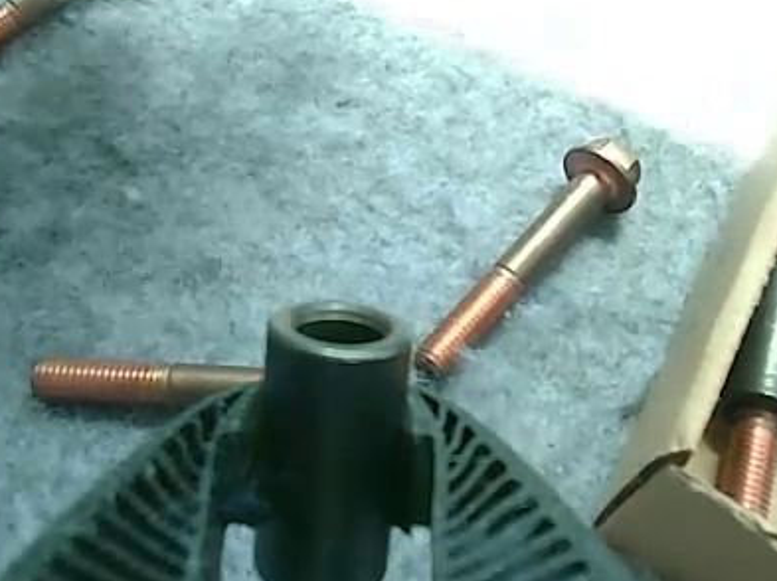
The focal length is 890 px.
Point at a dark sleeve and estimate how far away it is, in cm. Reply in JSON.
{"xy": [337, 455], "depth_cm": 11.2}
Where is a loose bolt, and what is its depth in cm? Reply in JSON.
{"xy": [147, 380], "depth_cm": 18.9}
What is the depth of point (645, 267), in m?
0.220
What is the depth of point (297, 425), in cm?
11.2
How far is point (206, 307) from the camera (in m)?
0.207
